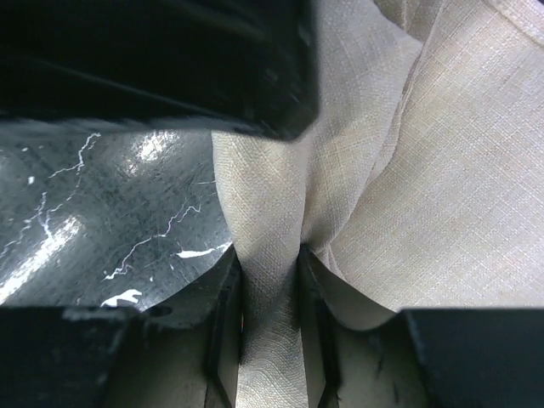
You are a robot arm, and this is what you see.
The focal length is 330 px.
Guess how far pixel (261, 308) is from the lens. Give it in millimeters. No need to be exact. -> 121
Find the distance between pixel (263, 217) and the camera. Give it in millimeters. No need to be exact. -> 113
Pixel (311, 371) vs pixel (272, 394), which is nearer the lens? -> pixel (311, 371)
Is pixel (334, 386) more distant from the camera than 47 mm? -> yes
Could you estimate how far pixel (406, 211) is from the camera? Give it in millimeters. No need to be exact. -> 146
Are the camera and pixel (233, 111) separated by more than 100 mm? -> no
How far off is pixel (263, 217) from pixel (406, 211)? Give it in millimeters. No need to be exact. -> 70
